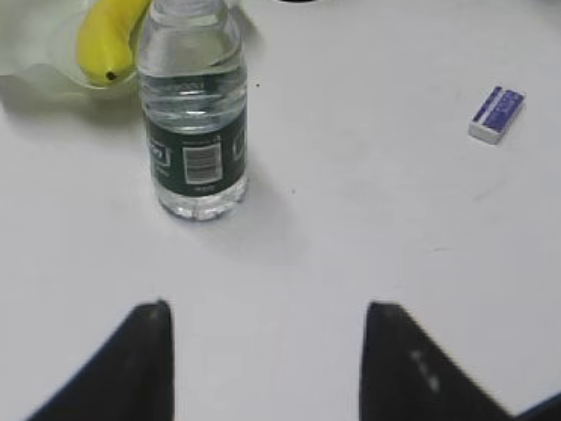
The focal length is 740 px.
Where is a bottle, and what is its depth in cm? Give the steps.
Pixel: (196, 109)
Opposite edges: (139, 81), (246, 71)
Span in pixels = √((246 − 139)² + (81 − 71)²) = 107 px
True span ≈ 5.4 cm
Distance from the camera = focal length × true span / span in pixels = 740 × 5.4 / 107 = 37.3 cm
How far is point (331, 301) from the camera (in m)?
0.406
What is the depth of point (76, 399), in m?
0.087
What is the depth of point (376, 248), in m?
0.430
